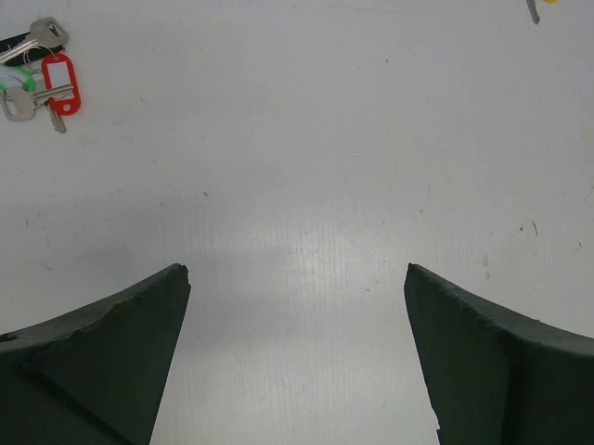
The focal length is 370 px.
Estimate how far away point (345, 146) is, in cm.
32.6
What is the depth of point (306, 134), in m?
0.32
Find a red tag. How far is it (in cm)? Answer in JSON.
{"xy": [57, 65], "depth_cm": 27.8}
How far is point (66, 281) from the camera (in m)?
0.27
